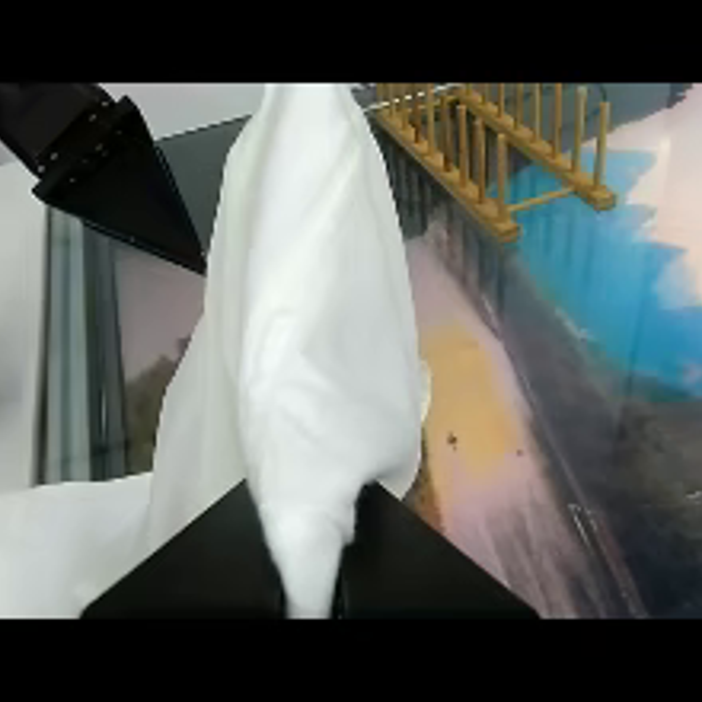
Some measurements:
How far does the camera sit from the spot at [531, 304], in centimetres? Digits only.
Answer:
62.0
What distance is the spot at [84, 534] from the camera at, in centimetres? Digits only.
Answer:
50.5
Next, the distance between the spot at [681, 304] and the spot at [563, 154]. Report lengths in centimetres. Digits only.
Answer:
26.0
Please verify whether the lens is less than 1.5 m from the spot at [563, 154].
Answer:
yep
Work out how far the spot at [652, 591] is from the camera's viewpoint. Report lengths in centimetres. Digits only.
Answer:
41.5
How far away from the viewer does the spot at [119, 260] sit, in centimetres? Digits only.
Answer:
77.9
